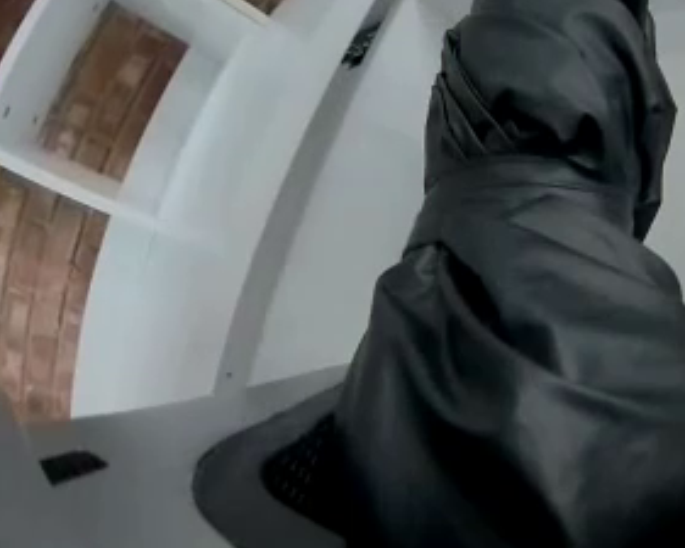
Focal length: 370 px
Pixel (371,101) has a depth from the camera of 21.7 cm.
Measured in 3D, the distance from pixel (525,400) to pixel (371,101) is 20.5 cm.
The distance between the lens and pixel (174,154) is 66.7 cm.
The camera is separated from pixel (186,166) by 46.8 cm.
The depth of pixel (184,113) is 65.3 cm.
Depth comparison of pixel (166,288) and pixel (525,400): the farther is pixel (166,288).
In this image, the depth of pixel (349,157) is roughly 22.3 cm.
